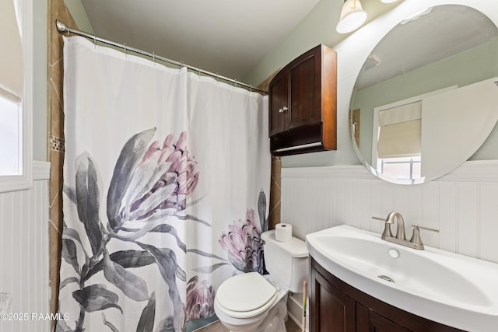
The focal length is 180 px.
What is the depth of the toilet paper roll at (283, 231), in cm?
137.3
